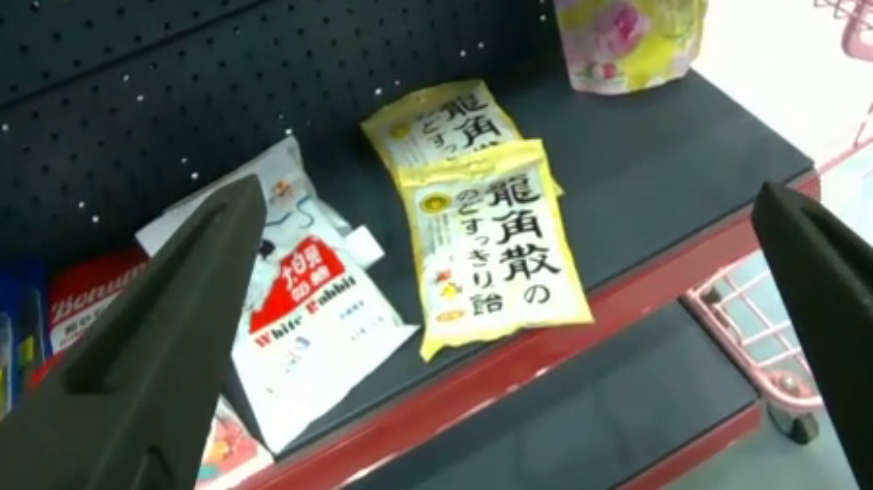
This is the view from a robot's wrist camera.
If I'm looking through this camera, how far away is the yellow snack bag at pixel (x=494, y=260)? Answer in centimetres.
50.7 centimetres
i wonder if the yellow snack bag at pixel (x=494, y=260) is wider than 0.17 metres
No
